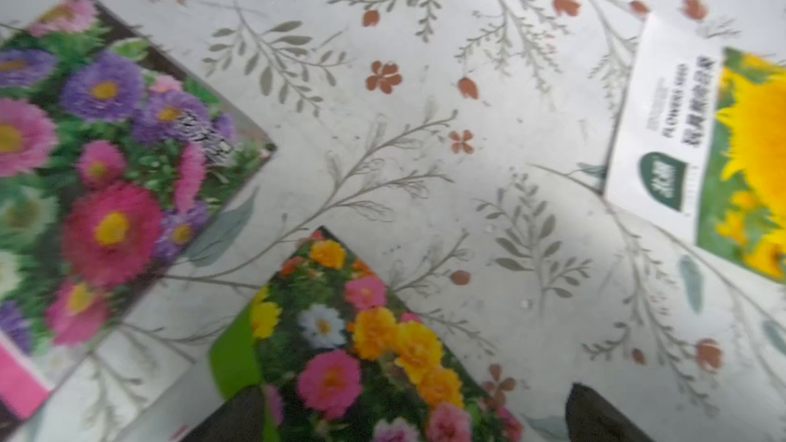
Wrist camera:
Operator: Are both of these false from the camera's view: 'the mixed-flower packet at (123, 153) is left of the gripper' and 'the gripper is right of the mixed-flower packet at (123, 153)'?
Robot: No
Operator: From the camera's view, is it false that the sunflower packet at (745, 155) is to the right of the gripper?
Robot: No
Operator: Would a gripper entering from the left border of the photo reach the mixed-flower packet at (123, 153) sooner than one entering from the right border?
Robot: Yes
